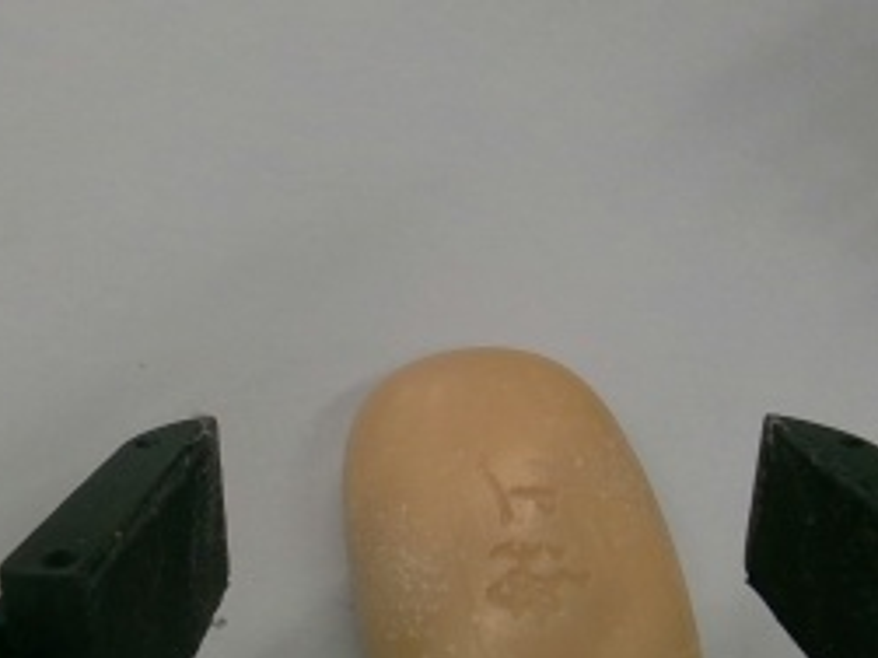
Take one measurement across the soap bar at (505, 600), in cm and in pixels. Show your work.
Real size ≈ 5.7 cm
Endpoints: (362, 631), (680, 564)
Size in pixels = √((680 - 362)² + (631 - 564)²) = 325 px
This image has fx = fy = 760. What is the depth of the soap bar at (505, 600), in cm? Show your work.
Distance from the camera = focal length · real size / size in pixels = 760 · 5.7 / 325 = 13.3 cm
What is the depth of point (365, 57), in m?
0.238
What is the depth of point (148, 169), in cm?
20.6
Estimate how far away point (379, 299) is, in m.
0.187
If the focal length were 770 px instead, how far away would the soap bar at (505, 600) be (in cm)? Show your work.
Distance from the camera = focal length · real size / size in pixels = 770 · 5.7 / 325 = 13.5 cm
